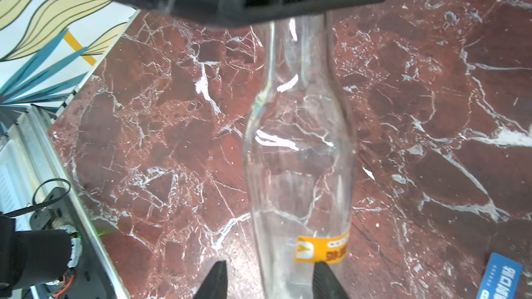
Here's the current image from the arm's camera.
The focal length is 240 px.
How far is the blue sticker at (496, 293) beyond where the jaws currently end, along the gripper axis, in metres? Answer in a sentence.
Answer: The approach depth from the fingertips to the blue sticker at (496, 293) is about 0.058 metres.
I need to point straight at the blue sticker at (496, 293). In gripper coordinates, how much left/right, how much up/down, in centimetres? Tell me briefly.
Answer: You'd move 18.4 centimetres to the right and 10.1 centimetres down.
